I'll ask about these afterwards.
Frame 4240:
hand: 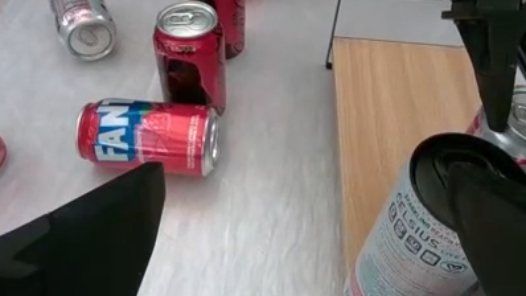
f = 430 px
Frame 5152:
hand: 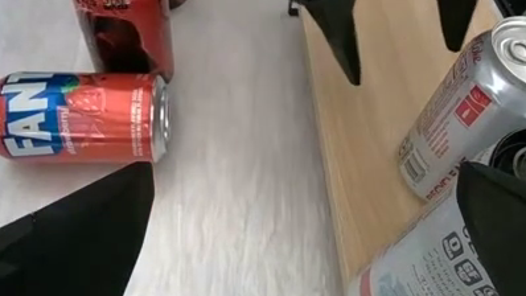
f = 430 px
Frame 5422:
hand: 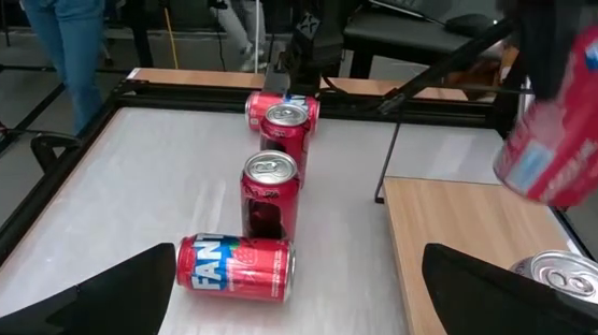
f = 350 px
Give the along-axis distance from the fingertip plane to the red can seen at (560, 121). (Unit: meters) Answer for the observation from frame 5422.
0.127
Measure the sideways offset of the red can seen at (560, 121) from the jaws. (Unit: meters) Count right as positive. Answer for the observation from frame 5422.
0.179
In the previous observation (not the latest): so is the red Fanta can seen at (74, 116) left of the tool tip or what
yep
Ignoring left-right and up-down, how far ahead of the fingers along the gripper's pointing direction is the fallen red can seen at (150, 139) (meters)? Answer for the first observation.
0.242
